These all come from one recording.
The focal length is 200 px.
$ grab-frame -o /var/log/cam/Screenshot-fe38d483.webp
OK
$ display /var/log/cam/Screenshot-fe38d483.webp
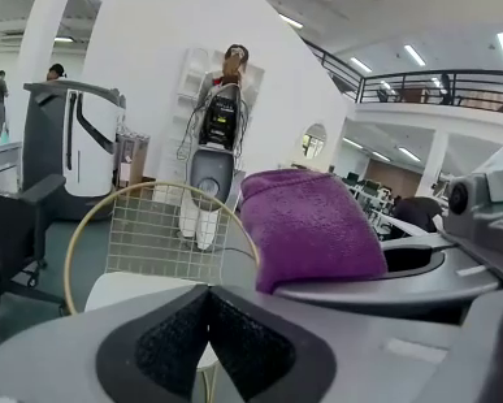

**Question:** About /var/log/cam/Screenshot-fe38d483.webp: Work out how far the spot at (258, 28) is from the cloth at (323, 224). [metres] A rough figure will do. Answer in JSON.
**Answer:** {"estimate_m": 2.9}

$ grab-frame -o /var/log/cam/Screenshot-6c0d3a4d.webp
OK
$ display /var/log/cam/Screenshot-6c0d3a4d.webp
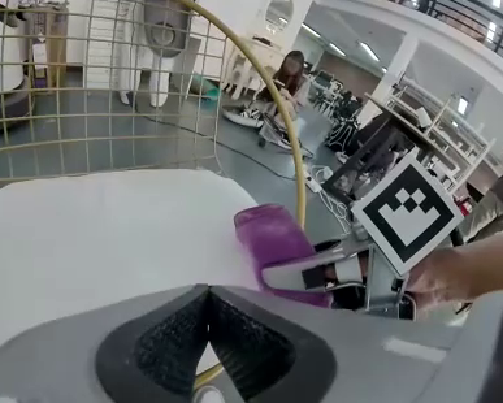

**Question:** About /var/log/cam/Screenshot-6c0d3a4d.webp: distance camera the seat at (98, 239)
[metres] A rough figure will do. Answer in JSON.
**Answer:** {"estimate_m": 0.2}

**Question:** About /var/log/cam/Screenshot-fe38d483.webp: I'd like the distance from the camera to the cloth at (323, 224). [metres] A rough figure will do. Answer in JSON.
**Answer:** {"estimate_m": 0.1}

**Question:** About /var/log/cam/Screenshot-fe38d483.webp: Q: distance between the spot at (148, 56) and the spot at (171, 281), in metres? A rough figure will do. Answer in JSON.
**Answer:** {"estimate_m": 2.4}

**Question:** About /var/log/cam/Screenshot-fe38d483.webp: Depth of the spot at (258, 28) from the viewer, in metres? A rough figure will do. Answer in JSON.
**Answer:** {"estimate_m": 2.0}

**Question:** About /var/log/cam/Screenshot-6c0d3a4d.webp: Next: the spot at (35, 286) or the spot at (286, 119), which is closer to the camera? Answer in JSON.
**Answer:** {"estimate": "spot at (35, 286)"}

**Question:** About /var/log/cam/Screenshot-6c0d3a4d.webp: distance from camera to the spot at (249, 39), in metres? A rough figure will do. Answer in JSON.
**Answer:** {"estimate_m": 1.9}

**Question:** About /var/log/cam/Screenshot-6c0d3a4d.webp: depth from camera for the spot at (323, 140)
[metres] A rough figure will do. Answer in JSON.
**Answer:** {"estimate_m": 2.5}

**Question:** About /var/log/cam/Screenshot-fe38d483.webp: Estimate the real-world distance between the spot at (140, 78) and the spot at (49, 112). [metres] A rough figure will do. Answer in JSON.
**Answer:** {"estimate_m": 1.3}

